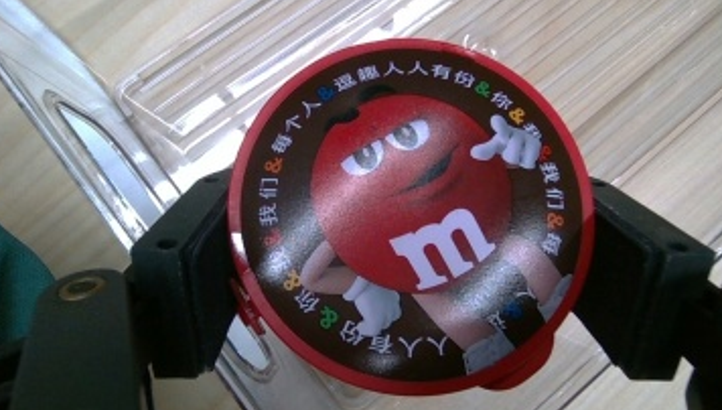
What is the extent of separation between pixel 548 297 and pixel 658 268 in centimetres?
1.8

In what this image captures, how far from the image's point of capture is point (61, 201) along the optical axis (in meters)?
0.17

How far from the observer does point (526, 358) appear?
7.7 cm

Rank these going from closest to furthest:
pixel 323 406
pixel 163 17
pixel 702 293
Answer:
pixel 702 293
pixel 323 406
pixel 163 17

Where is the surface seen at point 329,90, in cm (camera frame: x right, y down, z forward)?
(-0.6, -2.3, 8.8)

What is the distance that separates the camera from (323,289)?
79mm

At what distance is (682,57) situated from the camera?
18.3 centimetres

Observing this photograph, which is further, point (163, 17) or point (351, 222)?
point (163, 17)

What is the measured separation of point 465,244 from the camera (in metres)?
0.08

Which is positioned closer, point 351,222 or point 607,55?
point 351,222

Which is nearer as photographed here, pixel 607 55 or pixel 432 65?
pixel 432 65

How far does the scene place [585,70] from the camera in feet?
0.59

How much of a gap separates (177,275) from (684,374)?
0.18m

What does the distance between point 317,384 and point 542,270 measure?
105mm

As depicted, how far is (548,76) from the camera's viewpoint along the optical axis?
0.588 feet

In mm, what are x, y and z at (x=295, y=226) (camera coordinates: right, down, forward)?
(-12, 4, 82)

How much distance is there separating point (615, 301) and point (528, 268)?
1.8 centimetres

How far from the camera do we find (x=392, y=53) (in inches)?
3.53

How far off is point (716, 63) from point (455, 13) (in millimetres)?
115

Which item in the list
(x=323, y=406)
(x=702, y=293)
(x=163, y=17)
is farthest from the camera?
(x=163, y=17)

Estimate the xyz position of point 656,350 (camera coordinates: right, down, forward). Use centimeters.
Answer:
(5.1, 2.5, 7.5)

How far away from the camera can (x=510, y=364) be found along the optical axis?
7.6 centimetres
